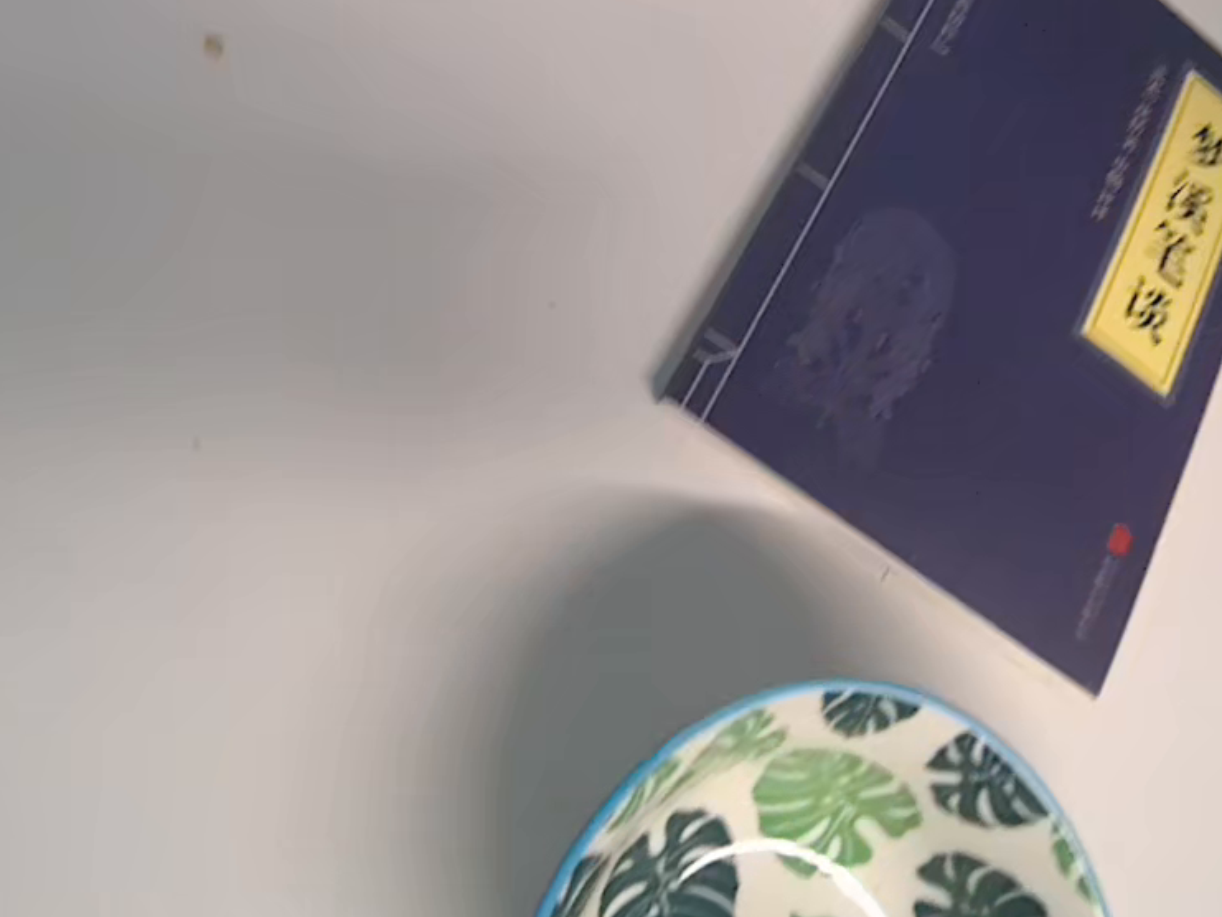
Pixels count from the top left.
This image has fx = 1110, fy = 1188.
[request] Say someone nudges the dark blue book straight toward the middle of the picture. Would it slide left or right?
[reply] Left.
[request] When adding a border on one side to centre the dark blue book, which side gets the border, right or left?
[reply] Right.
